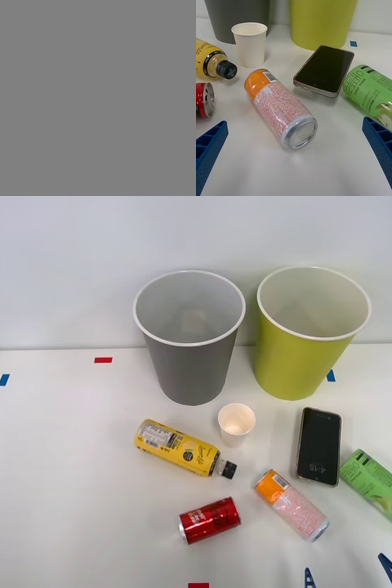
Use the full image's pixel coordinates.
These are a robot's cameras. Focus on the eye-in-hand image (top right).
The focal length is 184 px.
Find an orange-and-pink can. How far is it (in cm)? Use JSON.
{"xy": [279, 108], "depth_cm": 23.9}
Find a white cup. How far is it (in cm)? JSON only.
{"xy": [250, 43], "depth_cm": 36.0}
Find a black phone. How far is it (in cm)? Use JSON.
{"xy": [323, 69], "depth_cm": 33.8}
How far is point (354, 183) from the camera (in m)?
0.211
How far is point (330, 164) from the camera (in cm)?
23.0
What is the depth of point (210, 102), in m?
0.285
